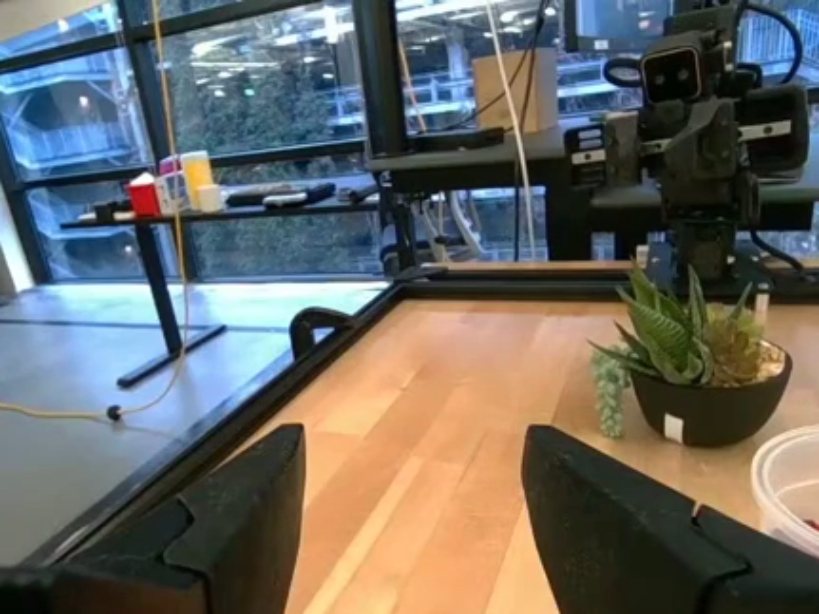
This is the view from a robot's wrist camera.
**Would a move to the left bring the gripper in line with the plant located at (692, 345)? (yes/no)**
no

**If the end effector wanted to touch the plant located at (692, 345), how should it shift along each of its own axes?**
right 7.8 inches / down 2.9 inches / forward 10.7 inches

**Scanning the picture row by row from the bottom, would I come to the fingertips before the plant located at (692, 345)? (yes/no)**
yes

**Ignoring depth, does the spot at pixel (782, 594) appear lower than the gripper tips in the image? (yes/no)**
yes

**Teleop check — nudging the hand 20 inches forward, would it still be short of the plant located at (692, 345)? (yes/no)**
no

